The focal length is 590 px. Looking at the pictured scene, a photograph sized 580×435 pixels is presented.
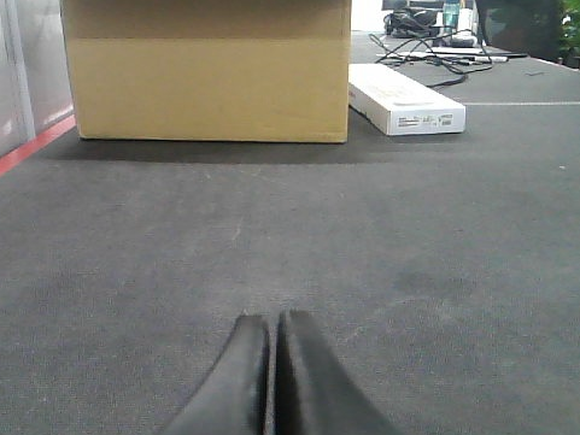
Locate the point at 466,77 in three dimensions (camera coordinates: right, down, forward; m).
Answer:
(0.483, -0.384, 1.637)

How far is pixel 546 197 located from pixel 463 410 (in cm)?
43.9

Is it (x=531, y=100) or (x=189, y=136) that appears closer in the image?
(x=189, y=136)

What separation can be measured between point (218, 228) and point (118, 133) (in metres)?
0.427

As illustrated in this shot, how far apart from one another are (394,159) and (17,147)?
0.639 m

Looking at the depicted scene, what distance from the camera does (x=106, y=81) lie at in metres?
0.942

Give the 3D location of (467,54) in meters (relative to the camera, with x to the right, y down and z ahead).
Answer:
(0.625, -0.574, 2.102)

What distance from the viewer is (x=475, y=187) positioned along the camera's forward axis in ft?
2.520

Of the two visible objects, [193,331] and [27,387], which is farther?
[193,331]

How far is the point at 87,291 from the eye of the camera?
0.512m

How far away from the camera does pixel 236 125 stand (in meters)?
0.968

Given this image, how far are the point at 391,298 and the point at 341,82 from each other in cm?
51.7

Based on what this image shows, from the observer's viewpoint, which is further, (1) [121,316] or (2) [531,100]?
(2) [531,100]

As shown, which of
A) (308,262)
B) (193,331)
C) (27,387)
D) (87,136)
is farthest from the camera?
(87,136)

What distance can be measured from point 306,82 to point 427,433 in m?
0.674

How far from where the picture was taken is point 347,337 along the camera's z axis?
0.447 metres

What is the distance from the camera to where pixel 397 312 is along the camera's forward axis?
18.94 inches

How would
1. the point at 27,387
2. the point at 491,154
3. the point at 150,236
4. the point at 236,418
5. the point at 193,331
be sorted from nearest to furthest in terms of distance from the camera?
1. the point at 236,418
2. the point at 27,387
3. the point at 193,331
4. the point at 150,236
5. the point at 491,154

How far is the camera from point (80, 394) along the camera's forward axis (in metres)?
0.386

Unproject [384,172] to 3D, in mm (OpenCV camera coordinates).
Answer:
(132, -62, 831)

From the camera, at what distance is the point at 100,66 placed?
931mm

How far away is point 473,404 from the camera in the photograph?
37.9 centimetres

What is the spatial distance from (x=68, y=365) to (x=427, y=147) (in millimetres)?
688
